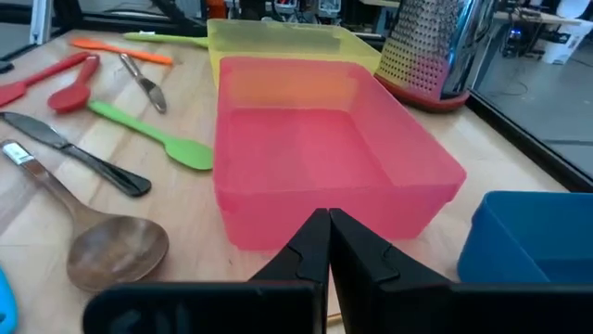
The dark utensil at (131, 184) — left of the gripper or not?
Yes

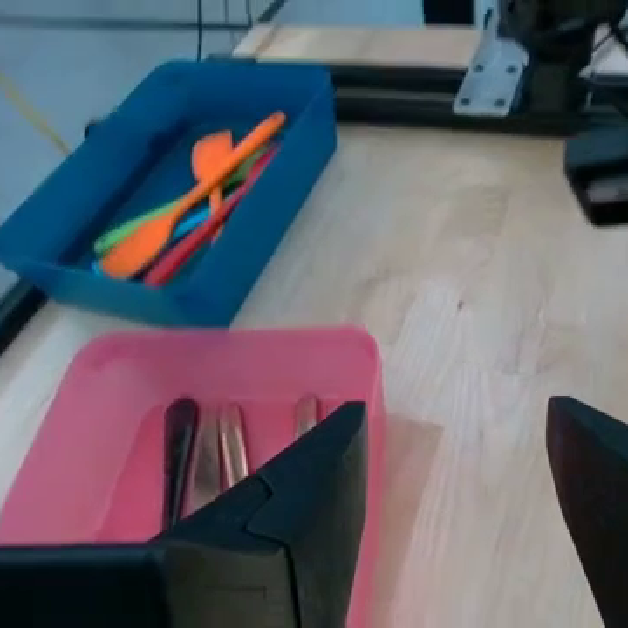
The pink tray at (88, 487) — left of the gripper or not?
Yes

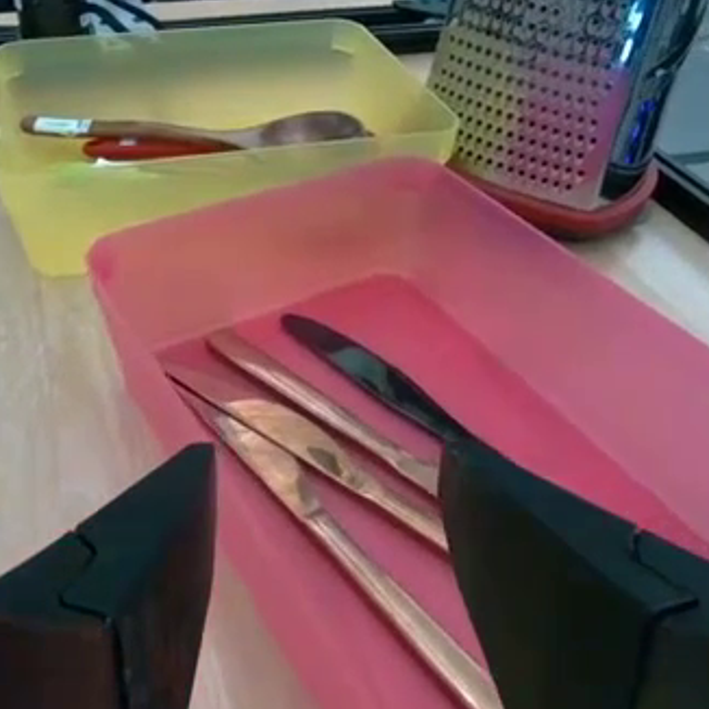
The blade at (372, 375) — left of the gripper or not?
No

